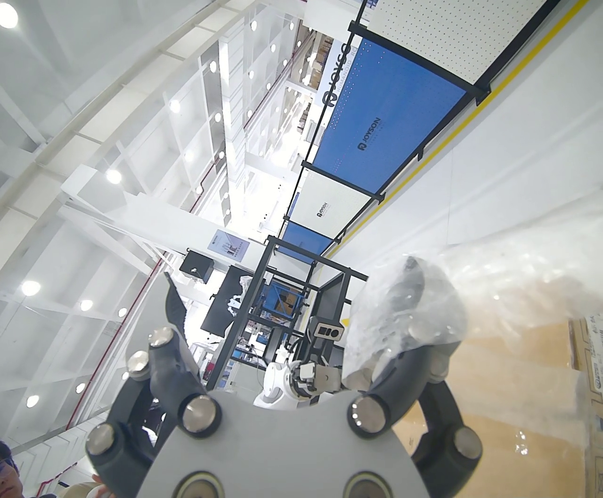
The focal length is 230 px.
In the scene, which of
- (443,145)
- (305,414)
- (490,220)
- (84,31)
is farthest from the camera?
(84,31)

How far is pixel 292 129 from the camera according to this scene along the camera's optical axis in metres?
6.23

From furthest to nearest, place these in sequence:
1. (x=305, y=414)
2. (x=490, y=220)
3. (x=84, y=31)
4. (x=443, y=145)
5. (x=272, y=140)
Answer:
1. (x=272, y=140)
2. (x=84, y=31)
3. (x=443, y=145)
4. (x=490, y=220)
5. (x=305, y=414)

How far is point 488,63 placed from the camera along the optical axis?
149.4 centimetres

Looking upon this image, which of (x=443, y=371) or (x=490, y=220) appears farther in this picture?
(x=490, y=220)

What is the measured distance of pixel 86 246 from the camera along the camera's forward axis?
3.65m

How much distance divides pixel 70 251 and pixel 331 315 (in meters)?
4.52

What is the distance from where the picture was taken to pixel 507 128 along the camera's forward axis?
134.5cm

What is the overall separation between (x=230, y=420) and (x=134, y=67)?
5218 millimetres

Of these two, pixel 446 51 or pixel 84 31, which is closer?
pixel 446 51

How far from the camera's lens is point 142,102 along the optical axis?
334.5cm

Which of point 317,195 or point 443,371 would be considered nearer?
point 443,371

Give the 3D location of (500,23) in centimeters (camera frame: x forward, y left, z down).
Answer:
(128.3, -131.9, -146.1)

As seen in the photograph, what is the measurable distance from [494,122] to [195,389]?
7.124 ft

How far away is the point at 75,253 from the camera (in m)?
3.52

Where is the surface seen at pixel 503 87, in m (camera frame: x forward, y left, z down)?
(1.502, -1.486, -1.150)

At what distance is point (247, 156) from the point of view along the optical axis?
6016 millimetres

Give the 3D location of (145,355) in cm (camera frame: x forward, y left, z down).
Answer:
(7.7, 5.3, 3.7)

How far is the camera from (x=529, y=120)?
1193 mm

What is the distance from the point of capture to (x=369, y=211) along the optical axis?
3.04m

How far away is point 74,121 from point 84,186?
1.03 m

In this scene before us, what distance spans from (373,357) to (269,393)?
1.587 ft

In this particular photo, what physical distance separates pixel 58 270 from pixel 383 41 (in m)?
5.01
